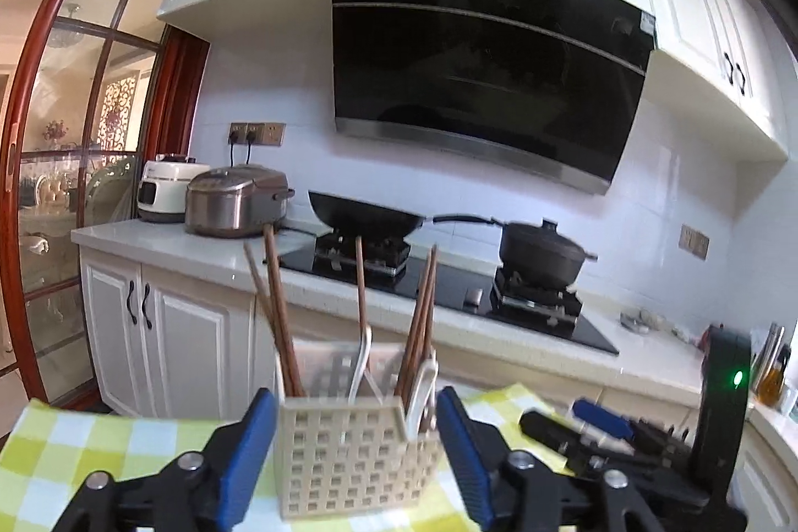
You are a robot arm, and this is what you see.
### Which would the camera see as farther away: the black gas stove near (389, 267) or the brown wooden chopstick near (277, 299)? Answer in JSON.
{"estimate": "black gas stove"}

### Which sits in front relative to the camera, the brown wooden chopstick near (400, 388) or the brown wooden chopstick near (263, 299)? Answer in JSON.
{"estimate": "brown wooden chopstick near (263, 299)"}

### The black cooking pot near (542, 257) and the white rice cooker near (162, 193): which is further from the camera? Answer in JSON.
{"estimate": "white rice cooker"}

